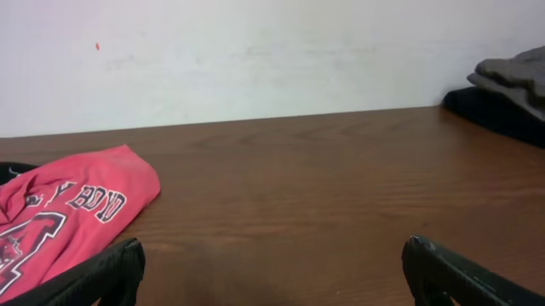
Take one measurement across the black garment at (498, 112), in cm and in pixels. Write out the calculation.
Real size ~ 7.3 cm
Edges: (490, 130), (506, 98)
Size in the image = sqrt((506 - 490)**2 + (130 - 98)**2) = 36 px
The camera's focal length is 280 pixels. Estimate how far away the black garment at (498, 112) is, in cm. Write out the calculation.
Depth = focal length * real size / size in the image = 280 * 7.3 / 36 = 56.8 cm
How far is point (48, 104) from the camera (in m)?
0.540
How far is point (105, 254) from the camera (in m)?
0.075
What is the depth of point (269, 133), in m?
0.566
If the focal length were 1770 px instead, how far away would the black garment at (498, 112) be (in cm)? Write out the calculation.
Depth = focal length * real size / size in the image = 1770 * 7.3 / 36 = 358.9 cm
